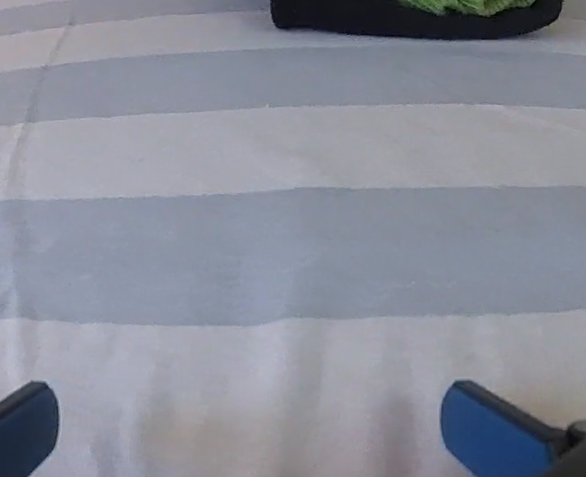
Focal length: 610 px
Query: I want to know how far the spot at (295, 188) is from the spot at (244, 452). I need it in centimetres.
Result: approximately 10.6 centimetres
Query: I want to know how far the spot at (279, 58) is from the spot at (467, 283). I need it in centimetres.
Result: approximately 16.6 centimetres
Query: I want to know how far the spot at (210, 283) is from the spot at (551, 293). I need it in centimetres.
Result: approximately 11.1 centimetres
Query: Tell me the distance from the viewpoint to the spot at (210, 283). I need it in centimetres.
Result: approximately 19.3 centimetres
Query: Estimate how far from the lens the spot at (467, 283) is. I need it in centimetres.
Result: approximately 19.0 centimetres
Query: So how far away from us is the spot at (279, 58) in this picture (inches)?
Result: approximately 11.9 inches
